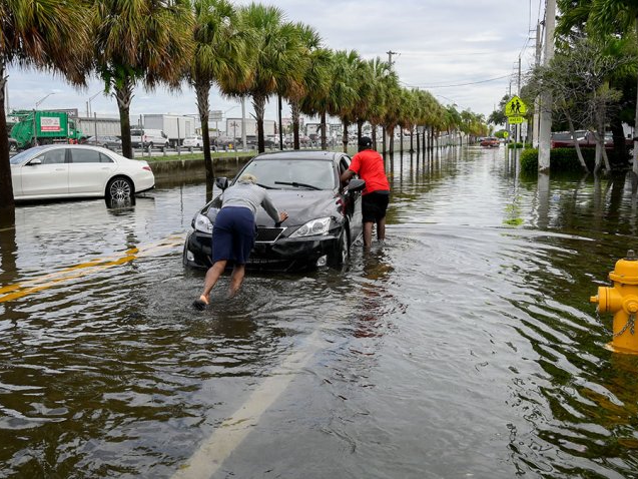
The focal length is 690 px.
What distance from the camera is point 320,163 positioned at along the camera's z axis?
9.51m

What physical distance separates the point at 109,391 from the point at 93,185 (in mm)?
13582

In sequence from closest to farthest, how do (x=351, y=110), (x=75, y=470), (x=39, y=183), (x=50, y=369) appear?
(x=75, y=470) < (x=50, y=369) < (x=39, y=183) < (x=351, y=110)

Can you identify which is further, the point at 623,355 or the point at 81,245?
the point at 81,245

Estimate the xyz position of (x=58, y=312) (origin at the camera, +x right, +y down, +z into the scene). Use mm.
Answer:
(-2426, 677, 6478)

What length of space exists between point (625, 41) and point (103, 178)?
1444cm

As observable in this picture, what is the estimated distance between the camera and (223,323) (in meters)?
5.96

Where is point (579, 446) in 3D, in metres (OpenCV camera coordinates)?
(1.37, 1.09, 3.57)

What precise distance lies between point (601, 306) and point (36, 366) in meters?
4.07

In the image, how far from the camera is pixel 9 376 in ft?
15.5

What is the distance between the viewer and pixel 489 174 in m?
30.2

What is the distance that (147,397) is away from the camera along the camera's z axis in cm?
431

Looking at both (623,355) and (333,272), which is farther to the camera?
(333,272)

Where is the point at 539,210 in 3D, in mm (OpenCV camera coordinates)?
(4853, -628, 15000)

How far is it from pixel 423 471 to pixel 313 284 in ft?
13.8

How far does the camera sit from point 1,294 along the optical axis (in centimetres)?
719

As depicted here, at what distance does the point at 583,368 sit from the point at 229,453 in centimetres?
263

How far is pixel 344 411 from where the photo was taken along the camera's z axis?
4.05m

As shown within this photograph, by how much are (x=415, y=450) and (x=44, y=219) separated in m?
11.8

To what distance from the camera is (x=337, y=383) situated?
14.8 feet

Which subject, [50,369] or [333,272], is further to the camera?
[333,272]

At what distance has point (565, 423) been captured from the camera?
3.86 meters

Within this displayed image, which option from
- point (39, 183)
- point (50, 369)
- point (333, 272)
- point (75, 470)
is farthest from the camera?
point (39, 183)
